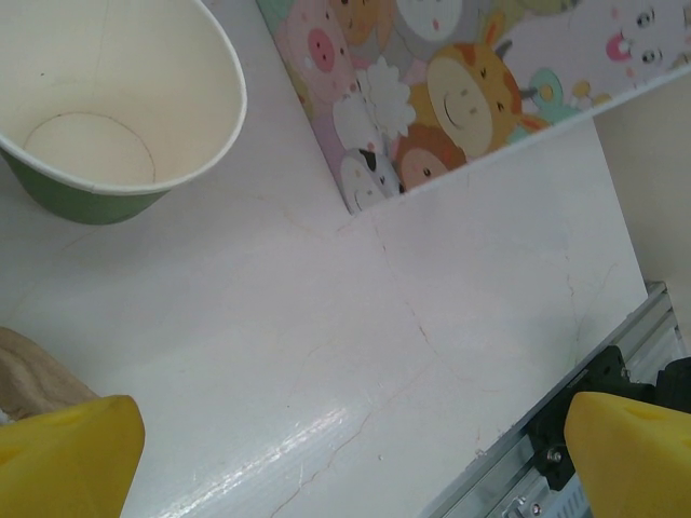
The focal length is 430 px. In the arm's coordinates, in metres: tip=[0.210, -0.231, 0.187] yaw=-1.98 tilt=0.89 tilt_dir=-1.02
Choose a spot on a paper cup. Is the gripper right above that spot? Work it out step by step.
Paper cup: at (123, 92)
Where the gripper would land: (169, 385)
Gap right in the picture ~ -0.043 m
Gap up in the picture ~ 0.143 m
Picture right, in the arm's axes = (cos(yaw), sin(yaw)) = (cos(-1.98), sin(-1.98)) = (-0.398, -0.917)
Picture up, in the arm's axes = (-sin(yaw), cos(yaw)) = (0.917, -0.398)
Move = gap right * picture right + gap up * picture up = -0.043 * (-0.398, -0.917) + 0.143 * (0.917, -0.398) = (0.148, -0.017) m
Target = tip + move = (0.210, -0.231) + (0.148, -0.017) = (0.358, -0.248) m
Distance to move = sqrt(0.148**2 + (-0.017)**2) = 0.149 m
Lined up (within 0.02 m)? 0.149 >= 0.02, so no
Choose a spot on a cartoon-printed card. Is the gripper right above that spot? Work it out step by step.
Cartoon-printed card: at (414, 89)
Where the gripper would land: (169, 385)
Gap right in the picture ~ 0.091 m
Gap up in the picture ~ 0.158 m
Picture right, in the arm's axes = (cos(yaw), sin(yaw)) = (cos(-1.98), sin(-1.98)) = (-0.398, -0.917)
Picture up, in the arm's axes = (-sin(yaw), cos(yaw)) = (0.917, -0.398)
Move = gap right * picture right + gap up * picture up = 0.091 * (-0.398, -0.917) + 0.158 * (0.917, -0.398) = (0.109, -0.146) m
Target = tip + move = (0.210, -0.231) + (0.109, -0.146) = (0.319, -0.377) m
Distance to move = sqrt(0.109**2 + (-0.146)**2) = 0.182 m
Lined up (within 0.02 m)? 0.182 >= 0.02, so no
